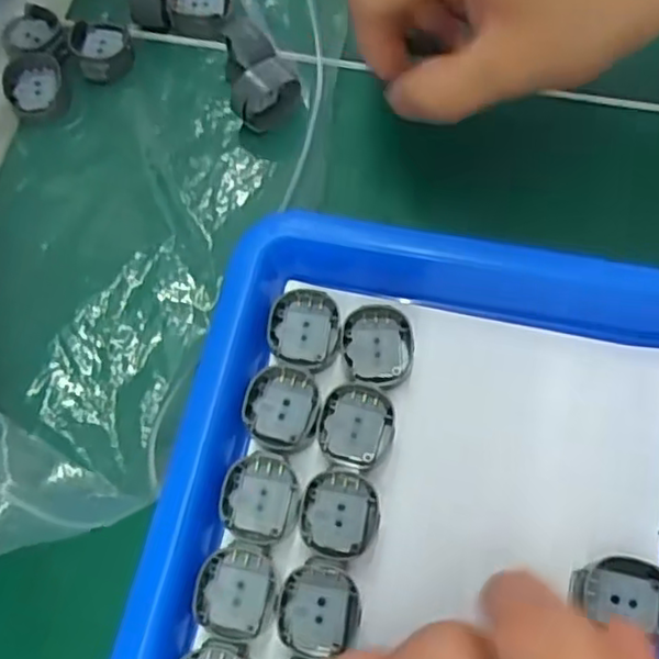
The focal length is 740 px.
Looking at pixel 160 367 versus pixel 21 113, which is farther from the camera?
pixel 21 113

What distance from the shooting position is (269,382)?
254 mm

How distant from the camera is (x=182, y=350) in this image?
27.3cm

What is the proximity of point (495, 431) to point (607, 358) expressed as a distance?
0.155ft

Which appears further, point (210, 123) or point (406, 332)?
point (210, 123)

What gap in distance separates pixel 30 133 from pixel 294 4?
0.127m

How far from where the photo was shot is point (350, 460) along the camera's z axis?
0.243 meters

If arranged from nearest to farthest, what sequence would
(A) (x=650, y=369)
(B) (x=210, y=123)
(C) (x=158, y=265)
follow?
(A) (x=650, y=369) → (C) (x=158, y=265) → (B) (x=210, y=123)

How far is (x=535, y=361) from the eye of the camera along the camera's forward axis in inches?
10.18

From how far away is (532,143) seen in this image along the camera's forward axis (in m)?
0.319

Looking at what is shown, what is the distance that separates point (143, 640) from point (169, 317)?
113 millimetres

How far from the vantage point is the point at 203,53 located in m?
0.332

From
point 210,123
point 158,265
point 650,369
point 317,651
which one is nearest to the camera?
point 317,651

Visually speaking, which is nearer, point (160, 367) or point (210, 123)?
point (160, 367)

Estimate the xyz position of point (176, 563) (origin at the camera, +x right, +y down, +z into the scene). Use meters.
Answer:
(-0.050, 0.077, 0.241)

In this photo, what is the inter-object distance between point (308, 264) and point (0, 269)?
4.73 inches

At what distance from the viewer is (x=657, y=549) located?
232mm

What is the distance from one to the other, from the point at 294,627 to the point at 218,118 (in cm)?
20.7

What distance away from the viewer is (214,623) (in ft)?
0.741

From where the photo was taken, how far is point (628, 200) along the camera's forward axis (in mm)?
324

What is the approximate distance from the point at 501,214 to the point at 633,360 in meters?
0.107

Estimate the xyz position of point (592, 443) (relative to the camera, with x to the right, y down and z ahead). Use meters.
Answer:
(0.089, 0.039, 0.249)

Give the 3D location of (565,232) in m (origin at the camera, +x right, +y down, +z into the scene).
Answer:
(0.108, -0.045, 0.337)
